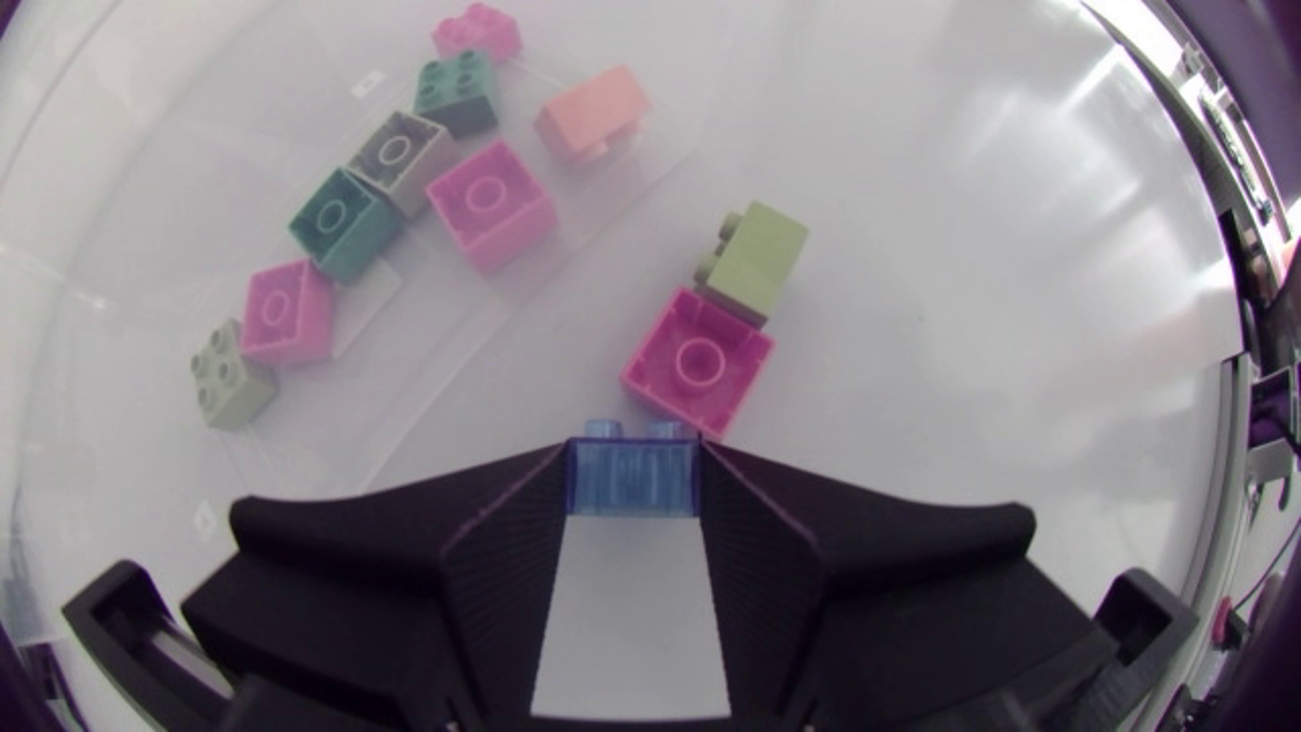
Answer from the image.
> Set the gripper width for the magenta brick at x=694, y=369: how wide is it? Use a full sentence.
A gripper closing on the magenta brick at x=694, y=369 needs an opening of about 3.2 centimeters.
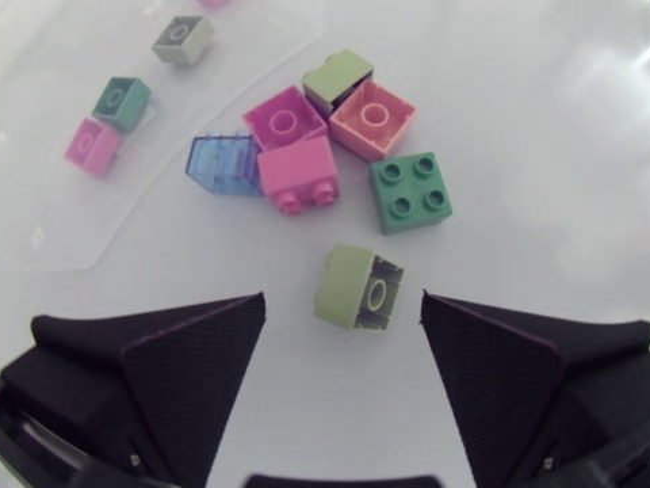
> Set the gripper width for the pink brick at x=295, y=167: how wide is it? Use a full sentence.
A gripper closing on the pink brick at x=295, y=167 needs an opening of about 3.1 centimeters.
